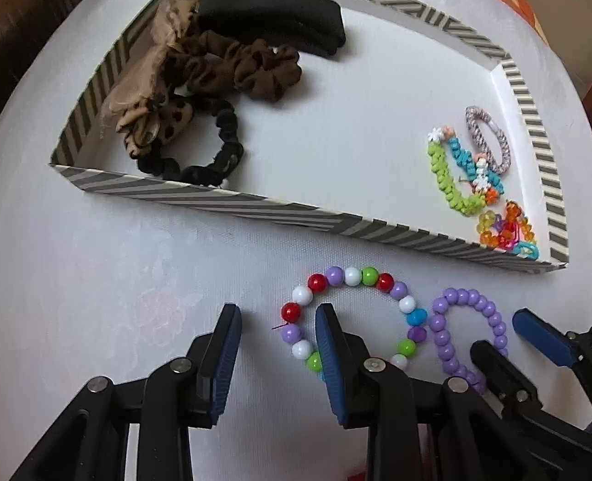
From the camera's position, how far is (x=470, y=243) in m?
0.12

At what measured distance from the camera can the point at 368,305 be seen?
0.455ft

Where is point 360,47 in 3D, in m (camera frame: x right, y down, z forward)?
(0.054, -0.155, 0.185)

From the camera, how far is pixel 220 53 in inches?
5.69

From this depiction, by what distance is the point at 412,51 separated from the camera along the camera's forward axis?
0.20 metres

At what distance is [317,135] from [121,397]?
159 mm

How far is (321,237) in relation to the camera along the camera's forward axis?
144mm

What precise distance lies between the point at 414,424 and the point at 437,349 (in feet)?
0.32

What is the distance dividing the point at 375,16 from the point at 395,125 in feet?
0.47

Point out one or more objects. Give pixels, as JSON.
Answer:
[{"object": "multicolour bracelet", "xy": [352, 317]}]

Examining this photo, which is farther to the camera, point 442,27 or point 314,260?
point 442,27

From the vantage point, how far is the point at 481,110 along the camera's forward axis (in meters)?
0.18

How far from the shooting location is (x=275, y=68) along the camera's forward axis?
146 millimetres

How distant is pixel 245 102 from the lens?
0.513 ft

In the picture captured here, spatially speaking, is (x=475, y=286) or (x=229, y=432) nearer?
(x=229, y=432)

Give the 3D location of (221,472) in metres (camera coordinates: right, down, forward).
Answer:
(-0.036, 0.119, 0.104)

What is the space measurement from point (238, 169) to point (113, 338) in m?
0.11
